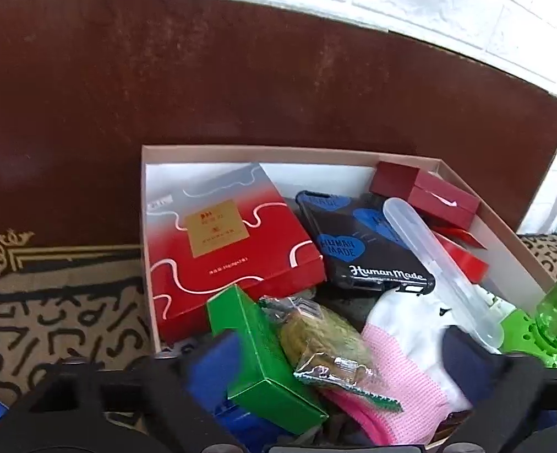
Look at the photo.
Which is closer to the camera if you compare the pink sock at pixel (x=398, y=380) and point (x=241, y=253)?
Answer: Looks like the pink sock at pixel (x=398, y=380).
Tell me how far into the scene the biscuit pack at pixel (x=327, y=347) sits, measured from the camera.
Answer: Roughly 191 millimetres.
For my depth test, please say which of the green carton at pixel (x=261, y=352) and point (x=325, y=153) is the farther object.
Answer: The more distant is point (x=325, y=153).
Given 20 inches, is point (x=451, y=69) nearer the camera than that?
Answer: yes
